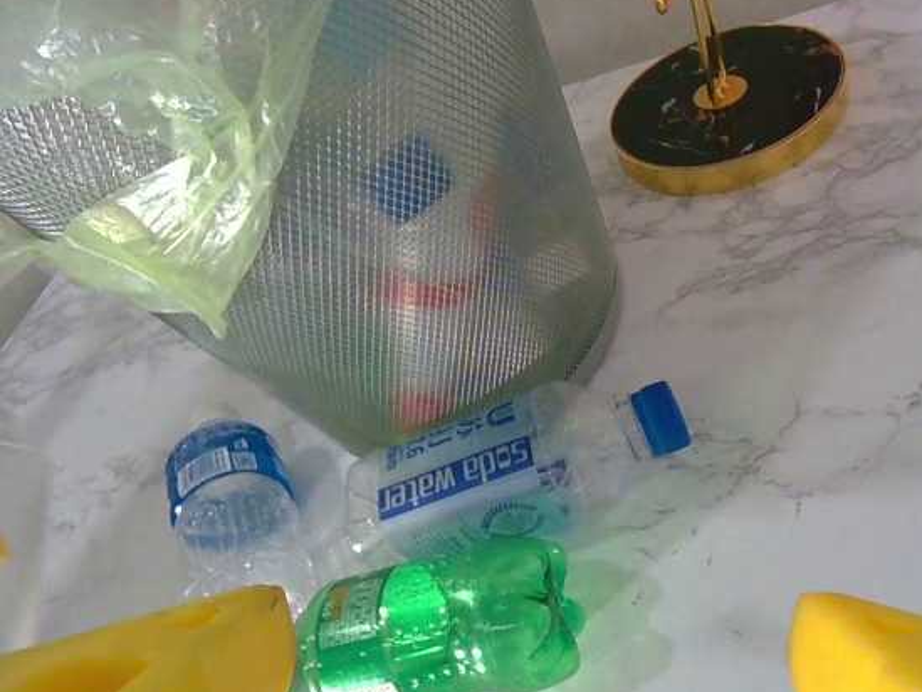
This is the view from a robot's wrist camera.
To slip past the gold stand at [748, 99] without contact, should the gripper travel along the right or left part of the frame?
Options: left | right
left
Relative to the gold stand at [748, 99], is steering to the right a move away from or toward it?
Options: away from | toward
toward
